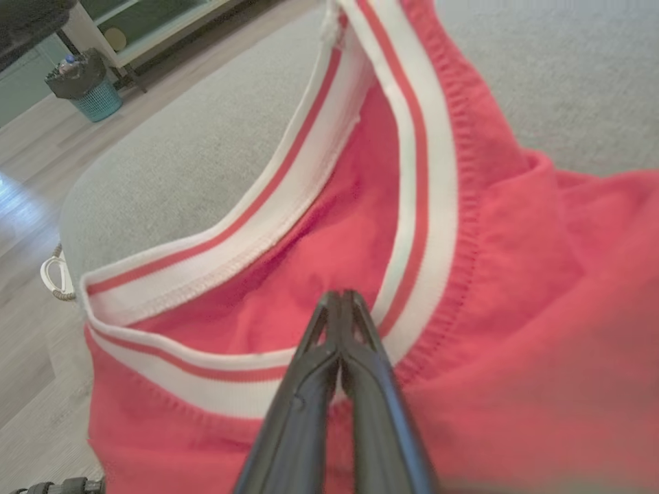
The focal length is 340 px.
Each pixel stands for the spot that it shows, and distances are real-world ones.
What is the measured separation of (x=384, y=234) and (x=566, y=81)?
0.13 meters

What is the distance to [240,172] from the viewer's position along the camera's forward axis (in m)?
0.22

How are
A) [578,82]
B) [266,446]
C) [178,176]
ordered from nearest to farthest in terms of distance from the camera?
[266,446], [578,82], [178,176]

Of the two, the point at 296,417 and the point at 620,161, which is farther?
the point at 620,161

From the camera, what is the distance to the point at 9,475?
573mm

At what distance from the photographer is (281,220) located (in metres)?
0.13

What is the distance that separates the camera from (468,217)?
0.296 ft

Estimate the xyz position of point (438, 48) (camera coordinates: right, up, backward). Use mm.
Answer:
(31, 57, -100)

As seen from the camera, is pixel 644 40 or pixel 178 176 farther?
pixel 178 176

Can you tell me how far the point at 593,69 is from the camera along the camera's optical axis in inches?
6.27

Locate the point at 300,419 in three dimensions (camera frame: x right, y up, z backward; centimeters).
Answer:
(-0.5, -3.2, -6.0)

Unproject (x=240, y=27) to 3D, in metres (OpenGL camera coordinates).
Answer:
(-0.481, 1.189, -1.912)

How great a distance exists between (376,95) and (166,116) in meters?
0.30

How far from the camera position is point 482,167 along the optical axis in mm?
94

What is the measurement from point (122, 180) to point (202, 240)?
22.2cm

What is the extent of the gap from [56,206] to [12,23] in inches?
53.83

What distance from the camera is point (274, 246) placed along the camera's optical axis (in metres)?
0.13

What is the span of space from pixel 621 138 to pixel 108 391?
0.21 meters

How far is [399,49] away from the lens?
0.333 feet

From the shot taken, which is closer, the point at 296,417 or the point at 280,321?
the point at 296,417

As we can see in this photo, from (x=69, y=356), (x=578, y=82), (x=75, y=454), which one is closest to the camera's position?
(x=578, y=82)

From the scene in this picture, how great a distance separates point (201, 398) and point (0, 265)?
1.43 m

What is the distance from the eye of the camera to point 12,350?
791 millimetres
